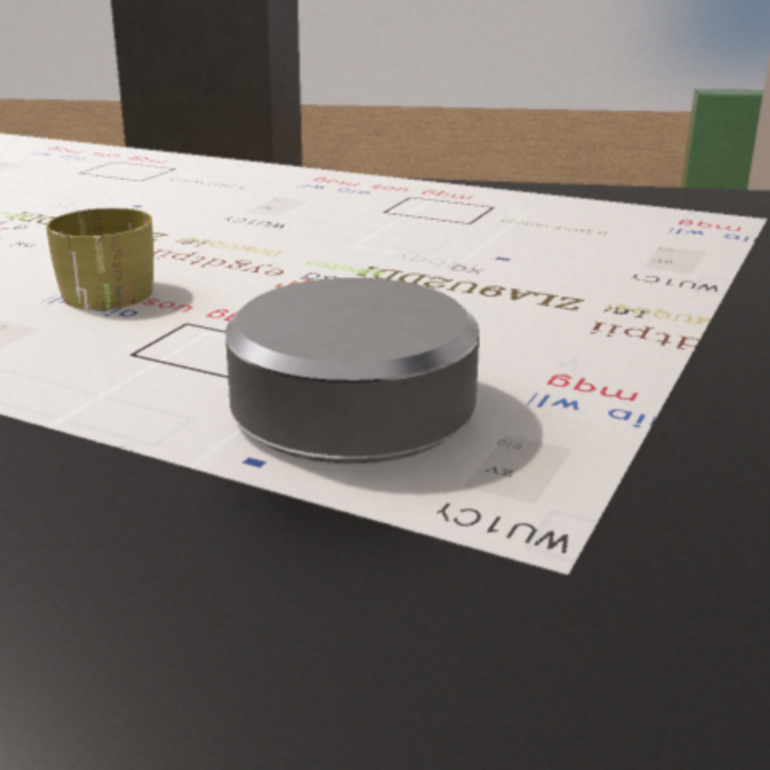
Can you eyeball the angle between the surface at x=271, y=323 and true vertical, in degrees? 90
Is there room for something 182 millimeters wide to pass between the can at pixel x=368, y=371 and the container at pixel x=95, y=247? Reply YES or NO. NO
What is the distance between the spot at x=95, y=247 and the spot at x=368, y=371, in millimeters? 177
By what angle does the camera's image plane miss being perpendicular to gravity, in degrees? 65
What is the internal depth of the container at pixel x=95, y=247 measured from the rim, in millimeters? 28
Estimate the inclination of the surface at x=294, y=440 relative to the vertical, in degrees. 0
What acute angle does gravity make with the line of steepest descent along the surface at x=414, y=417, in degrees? 0
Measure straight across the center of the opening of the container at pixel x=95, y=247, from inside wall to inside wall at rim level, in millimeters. 44
